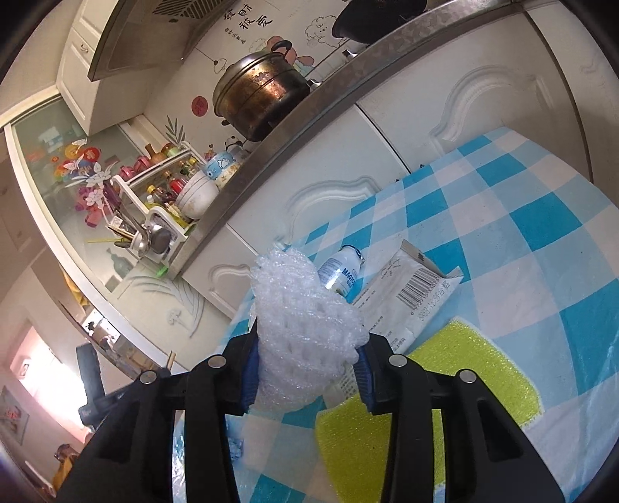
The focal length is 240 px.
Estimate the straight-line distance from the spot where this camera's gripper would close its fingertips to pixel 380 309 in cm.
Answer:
7.3

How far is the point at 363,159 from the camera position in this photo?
0.388 m

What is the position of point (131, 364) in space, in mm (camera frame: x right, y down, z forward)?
(-1933, 1170, 1819)

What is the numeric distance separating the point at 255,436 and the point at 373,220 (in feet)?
1.055

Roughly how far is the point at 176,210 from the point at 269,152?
1.538 feet

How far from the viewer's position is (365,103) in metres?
0.320

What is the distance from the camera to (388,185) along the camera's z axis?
40.4 cm

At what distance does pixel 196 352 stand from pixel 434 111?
103.9 cm

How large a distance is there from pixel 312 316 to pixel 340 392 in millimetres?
102

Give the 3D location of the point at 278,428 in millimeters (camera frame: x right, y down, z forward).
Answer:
(-30, 157, 174)

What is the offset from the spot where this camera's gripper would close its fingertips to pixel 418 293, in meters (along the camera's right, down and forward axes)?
(0.076, -0.010, 0.029)

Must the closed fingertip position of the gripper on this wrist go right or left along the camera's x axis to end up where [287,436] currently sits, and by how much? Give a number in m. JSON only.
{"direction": "left", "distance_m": 0.021}

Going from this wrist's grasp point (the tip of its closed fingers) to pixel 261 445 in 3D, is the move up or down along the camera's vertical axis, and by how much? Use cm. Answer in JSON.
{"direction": "down", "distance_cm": 14.0}

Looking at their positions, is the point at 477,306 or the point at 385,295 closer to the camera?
the point at 477,306

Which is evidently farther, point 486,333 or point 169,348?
point 169,348

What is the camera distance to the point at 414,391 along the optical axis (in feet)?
0.200

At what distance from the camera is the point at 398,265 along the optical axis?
0.653 feet

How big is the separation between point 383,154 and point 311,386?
0.382m

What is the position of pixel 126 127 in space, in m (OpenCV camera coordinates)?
(-1.006, -0.701, 0.858)

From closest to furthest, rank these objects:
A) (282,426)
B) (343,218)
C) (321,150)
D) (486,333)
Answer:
(486,333)
(282,426)
(321,150)
(343,218)

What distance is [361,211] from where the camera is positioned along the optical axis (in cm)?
40.6

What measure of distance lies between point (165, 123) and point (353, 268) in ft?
4.302

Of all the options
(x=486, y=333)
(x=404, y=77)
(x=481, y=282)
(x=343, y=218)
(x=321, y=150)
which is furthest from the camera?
(x=343, y=218)

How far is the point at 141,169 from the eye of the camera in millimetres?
681

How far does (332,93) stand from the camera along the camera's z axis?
11.90 inches

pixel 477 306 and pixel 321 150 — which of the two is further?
pixel 321 150

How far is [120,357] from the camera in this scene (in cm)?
176.4
